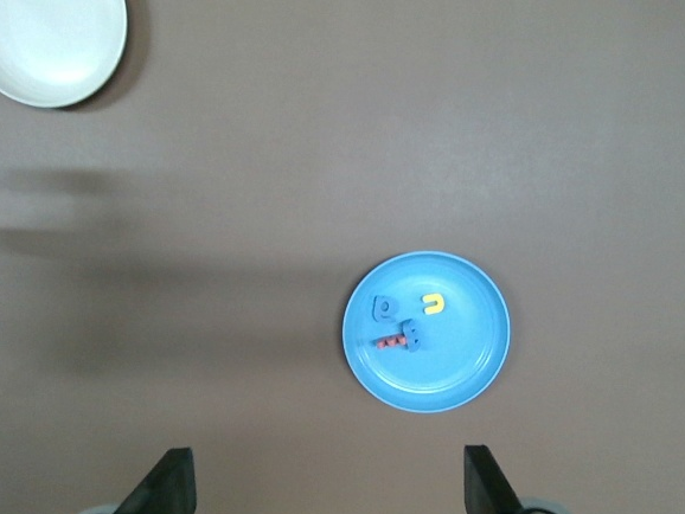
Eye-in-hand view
the sky blue plate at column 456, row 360 separation from fingertips - 16.7 inches
